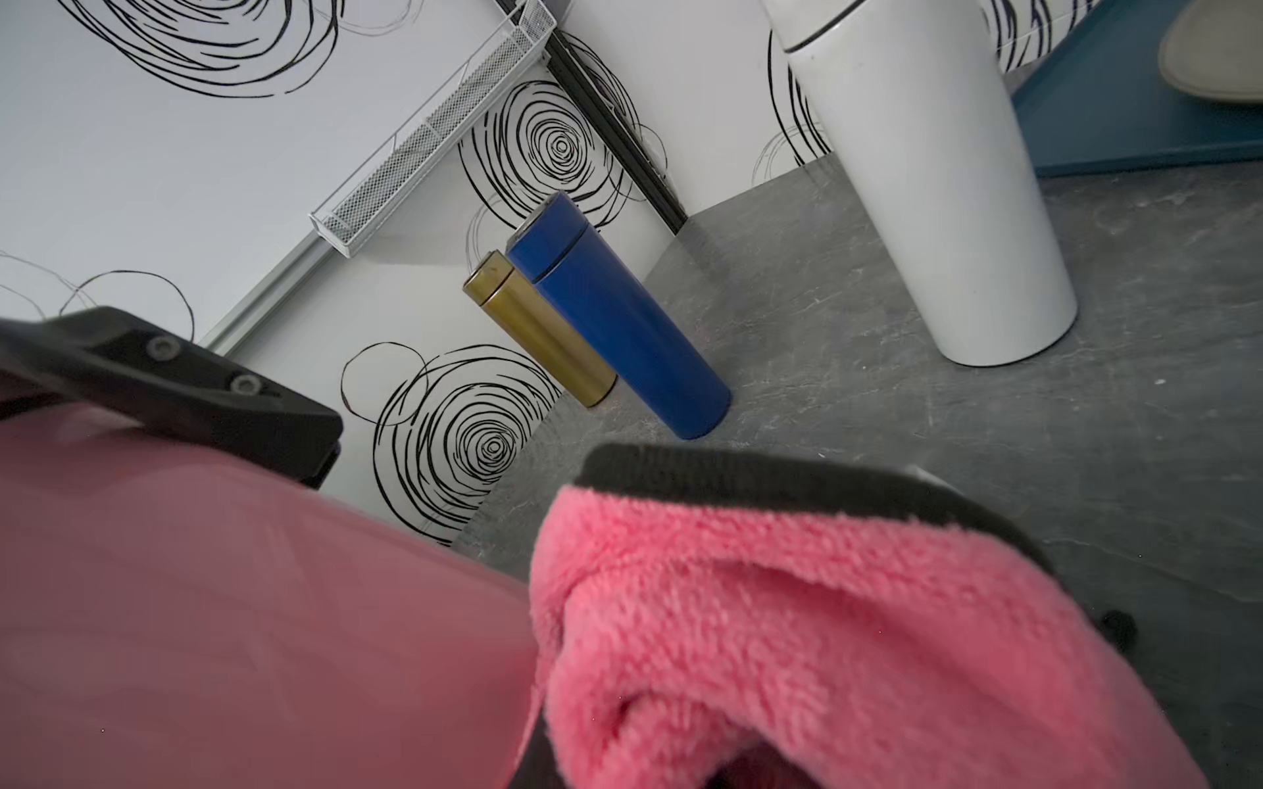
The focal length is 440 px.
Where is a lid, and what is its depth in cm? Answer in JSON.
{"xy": [546, 237], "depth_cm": 31.2}
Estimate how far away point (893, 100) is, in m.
0.18
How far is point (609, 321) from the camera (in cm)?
34.3
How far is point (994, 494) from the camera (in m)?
0.21
